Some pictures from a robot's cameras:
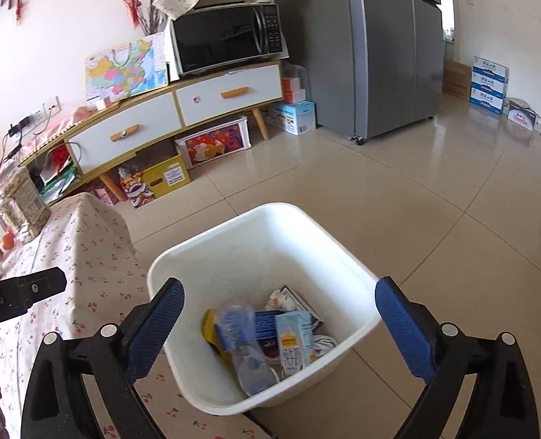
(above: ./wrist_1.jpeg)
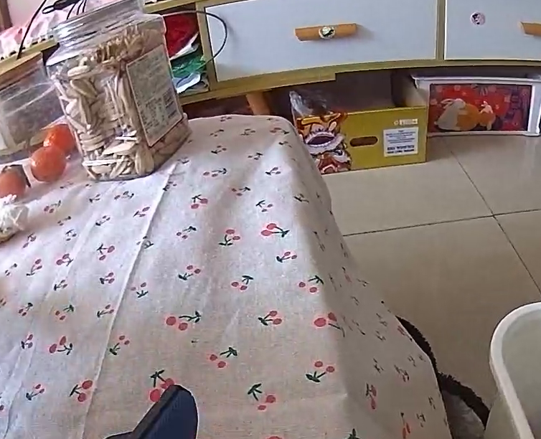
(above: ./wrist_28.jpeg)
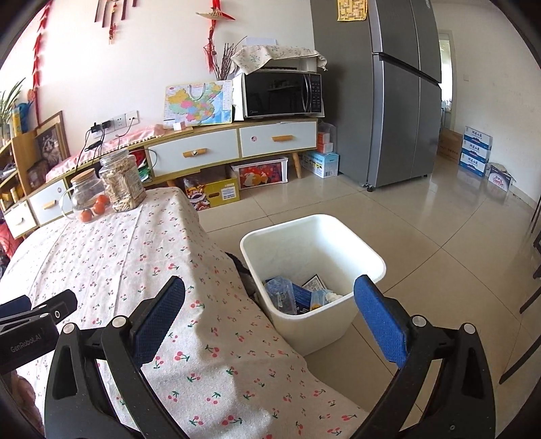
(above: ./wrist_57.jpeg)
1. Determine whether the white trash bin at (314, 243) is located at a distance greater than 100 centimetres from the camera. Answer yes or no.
no
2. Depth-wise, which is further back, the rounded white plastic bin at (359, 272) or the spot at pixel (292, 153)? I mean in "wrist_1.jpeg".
the spot at pixel (292, 153)
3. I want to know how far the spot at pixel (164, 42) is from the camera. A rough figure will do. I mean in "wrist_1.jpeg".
around 78 centimetres
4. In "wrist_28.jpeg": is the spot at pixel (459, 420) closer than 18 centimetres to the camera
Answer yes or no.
no
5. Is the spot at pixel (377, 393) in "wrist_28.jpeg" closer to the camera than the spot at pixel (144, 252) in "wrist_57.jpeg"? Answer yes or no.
yes
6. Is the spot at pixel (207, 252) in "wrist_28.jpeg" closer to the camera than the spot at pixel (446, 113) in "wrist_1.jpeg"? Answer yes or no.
yes
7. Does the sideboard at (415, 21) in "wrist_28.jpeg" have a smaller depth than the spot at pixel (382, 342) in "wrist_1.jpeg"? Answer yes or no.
no
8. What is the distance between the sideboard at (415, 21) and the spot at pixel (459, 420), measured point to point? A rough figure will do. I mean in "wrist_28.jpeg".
around 78 centimetres
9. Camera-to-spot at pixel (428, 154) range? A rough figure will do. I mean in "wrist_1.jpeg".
around 89 centimetres
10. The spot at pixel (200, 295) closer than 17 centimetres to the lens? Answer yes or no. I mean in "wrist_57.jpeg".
no
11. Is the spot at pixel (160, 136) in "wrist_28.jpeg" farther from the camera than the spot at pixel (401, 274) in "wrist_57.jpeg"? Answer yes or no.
no
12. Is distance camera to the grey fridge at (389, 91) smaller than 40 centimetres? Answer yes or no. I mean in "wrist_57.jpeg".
no
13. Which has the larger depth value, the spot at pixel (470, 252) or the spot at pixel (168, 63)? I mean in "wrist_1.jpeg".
the spot at pixel (168, 63)
